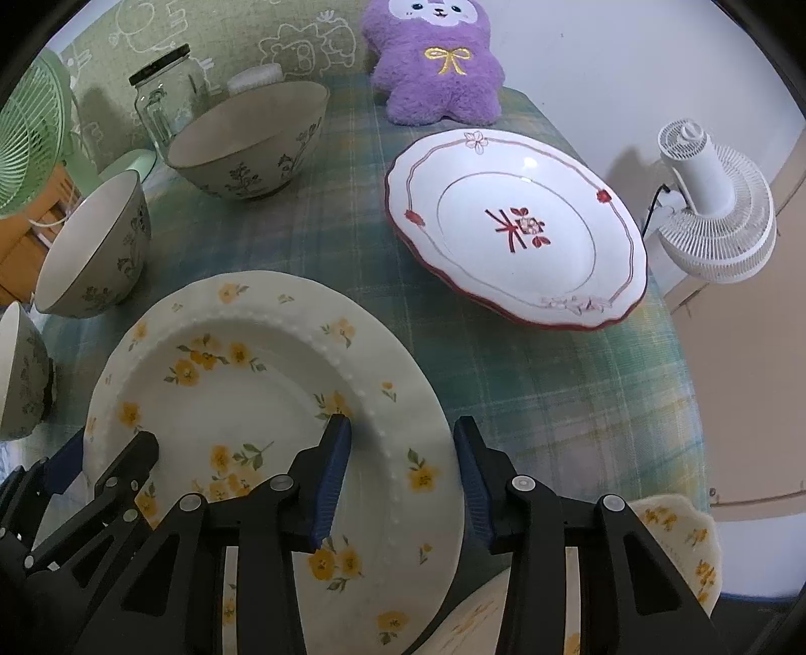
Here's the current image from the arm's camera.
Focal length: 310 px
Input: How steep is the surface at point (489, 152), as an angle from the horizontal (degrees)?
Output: 45
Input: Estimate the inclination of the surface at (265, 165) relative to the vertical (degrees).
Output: 18
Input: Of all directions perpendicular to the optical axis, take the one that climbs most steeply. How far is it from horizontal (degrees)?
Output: 25
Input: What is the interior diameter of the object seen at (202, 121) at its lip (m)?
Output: 0.111
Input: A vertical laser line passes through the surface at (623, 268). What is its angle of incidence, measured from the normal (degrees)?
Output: 40
